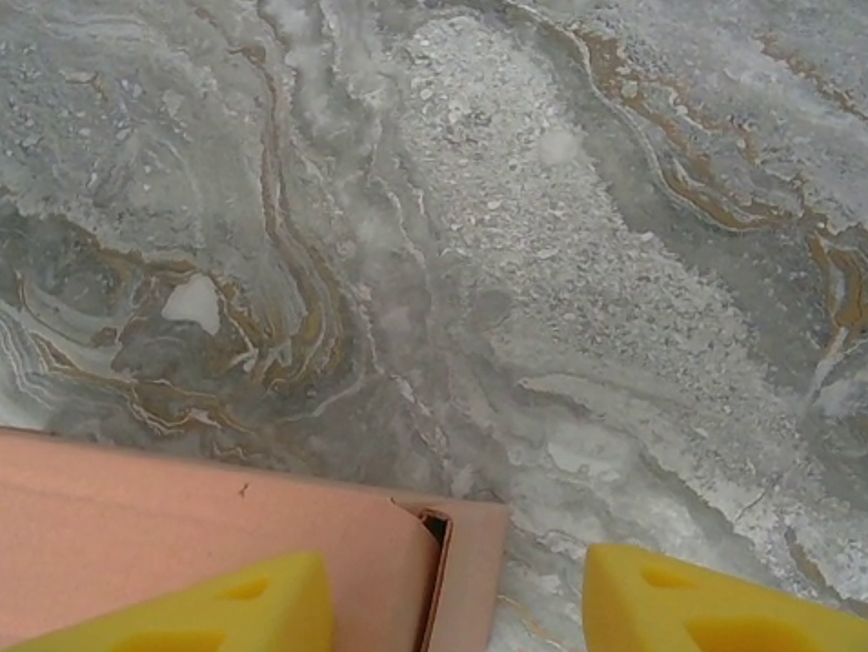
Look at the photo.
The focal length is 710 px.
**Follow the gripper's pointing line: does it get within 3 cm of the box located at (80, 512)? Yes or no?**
No

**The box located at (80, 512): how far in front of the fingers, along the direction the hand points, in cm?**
Roughly 2.0 cm

